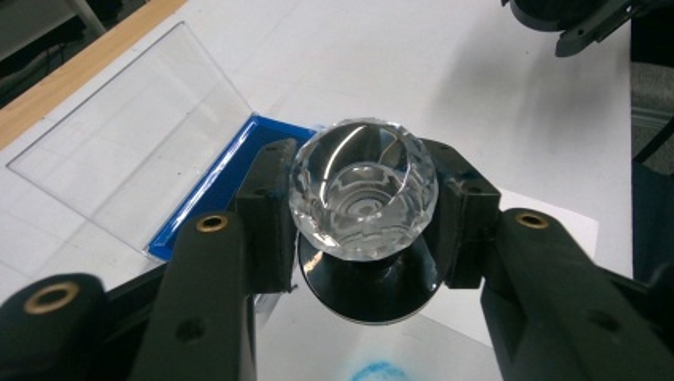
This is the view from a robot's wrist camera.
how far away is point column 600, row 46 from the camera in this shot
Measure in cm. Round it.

Its depth is about 32 cm.

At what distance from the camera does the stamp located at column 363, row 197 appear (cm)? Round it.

It's roughly 9 cm from the lens.

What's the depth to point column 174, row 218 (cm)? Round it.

It's about 23 cm away.

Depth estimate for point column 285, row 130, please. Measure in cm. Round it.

Somewhere near 27 cm.

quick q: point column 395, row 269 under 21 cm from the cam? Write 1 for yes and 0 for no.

1

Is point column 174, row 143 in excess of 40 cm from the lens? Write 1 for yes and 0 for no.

0

